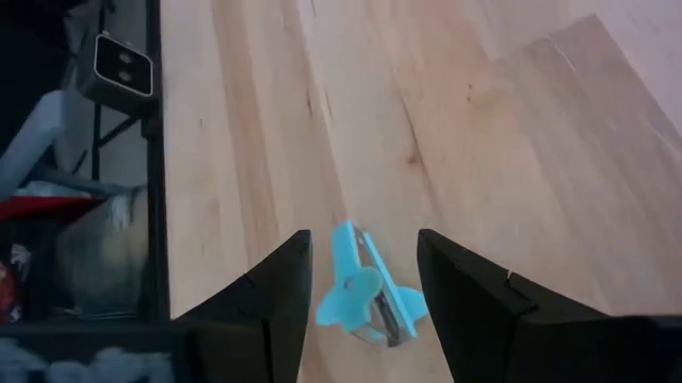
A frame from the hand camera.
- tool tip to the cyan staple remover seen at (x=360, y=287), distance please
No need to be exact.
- 0.02 m
